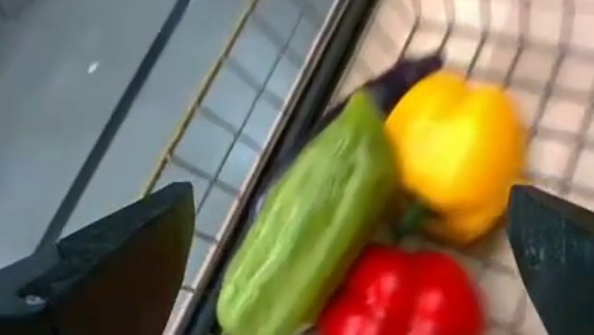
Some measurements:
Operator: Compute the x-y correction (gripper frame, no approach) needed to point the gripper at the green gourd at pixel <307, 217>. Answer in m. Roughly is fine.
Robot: left by 0.01, down by 0.06
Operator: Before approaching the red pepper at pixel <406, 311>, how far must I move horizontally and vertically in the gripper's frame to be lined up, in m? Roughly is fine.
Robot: right by 0.03, down by 0.10
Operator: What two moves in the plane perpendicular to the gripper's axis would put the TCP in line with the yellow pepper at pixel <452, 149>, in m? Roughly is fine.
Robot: right by 0.06, down by 0.04
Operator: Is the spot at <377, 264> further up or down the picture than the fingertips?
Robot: down
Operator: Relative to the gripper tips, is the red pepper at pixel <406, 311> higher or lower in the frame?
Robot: lower
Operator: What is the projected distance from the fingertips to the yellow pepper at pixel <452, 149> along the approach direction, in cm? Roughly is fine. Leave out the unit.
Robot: 13
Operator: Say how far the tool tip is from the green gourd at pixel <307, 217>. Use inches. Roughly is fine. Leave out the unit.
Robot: 4
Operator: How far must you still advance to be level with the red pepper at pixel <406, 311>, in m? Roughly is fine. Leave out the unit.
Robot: 0.08
